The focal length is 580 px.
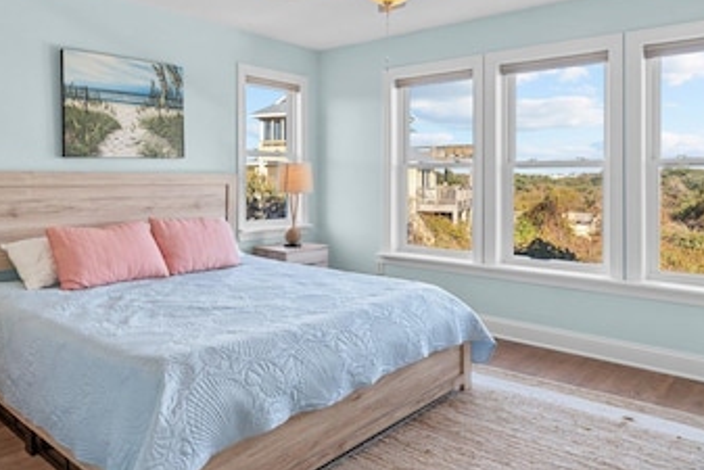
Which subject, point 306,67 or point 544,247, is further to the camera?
point 306,67

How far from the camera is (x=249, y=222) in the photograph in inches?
196

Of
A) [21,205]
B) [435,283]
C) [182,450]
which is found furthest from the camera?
[435,283]

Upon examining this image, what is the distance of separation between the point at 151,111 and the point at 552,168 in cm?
295

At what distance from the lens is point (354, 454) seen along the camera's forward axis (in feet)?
8.64

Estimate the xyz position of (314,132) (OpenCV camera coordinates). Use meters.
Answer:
(-0.37, -1.00, 5.45)

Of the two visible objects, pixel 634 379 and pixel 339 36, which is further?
pixel 339 36

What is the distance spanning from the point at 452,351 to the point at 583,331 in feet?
4.47

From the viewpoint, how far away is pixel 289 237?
4927 mm

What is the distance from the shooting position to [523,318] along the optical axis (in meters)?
4.40

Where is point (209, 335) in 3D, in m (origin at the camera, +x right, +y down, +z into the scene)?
(-0.56, 0.38, 2.26)

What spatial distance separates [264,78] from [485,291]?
2.57 metres

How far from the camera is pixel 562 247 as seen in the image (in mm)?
4309

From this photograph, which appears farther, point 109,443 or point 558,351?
point 558,351

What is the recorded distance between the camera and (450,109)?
15.6 ft

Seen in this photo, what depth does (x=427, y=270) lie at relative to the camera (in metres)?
4.85

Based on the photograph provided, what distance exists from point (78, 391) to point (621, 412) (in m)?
2.63

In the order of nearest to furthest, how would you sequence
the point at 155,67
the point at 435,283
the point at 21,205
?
the point at 21,205 < the point at 155,67 < the point at 435,283

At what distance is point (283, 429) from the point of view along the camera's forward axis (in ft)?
7.31

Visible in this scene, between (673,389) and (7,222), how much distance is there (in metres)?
4.01

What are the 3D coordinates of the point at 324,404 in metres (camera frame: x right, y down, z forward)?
(-0.11, 0.65, 2.30)

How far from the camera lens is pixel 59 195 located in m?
3.54

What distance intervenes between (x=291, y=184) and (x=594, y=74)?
96.4 inches
